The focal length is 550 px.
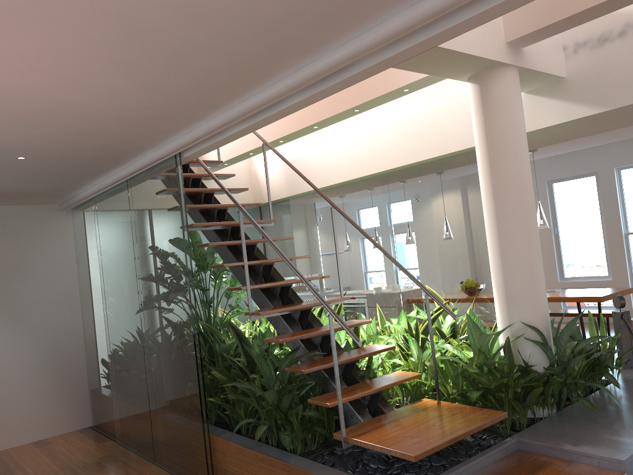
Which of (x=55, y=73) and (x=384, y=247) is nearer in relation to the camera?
(x=55, y=73)

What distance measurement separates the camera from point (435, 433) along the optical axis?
2797 millimetres

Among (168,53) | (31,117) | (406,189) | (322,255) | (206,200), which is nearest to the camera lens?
(168,53)

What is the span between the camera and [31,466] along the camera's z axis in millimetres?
4666

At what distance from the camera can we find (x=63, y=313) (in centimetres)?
568

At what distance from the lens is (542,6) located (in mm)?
3271

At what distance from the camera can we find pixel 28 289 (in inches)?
217

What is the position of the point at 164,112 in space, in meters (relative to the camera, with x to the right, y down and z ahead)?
(-0.81, -0.66, 2.92)

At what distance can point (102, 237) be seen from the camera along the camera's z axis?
500 cm

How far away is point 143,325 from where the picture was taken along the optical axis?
4.35 m

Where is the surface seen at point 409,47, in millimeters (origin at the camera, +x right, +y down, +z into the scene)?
(367, -748, 2163)

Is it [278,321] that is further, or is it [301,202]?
[301,202]

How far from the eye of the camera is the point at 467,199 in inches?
191

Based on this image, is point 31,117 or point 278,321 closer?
point 31,117

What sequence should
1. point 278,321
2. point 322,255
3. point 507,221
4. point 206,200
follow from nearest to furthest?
point 507,221 → point 278,321 → point 206,200 → point 322,255

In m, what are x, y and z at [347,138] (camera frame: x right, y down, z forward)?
(0.32, -1.05, 5.78)

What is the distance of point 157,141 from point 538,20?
247cm

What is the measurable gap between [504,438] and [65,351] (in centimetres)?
444

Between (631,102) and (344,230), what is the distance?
3.17 m

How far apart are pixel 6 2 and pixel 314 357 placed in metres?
2.53

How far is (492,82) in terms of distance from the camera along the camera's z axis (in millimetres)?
3518

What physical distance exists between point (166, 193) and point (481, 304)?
2818mm

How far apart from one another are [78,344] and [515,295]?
4.45m
